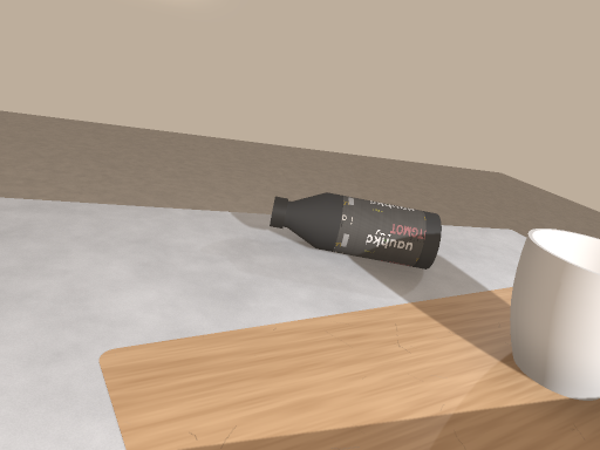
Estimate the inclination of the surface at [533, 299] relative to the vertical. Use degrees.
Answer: 7
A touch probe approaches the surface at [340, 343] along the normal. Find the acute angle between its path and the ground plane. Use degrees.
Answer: 90
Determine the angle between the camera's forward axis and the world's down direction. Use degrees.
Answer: 71
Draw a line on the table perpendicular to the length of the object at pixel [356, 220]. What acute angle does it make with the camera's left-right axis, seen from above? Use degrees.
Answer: 87
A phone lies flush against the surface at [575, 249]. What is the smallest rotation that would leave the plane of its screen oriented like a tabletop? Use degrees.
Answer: 88
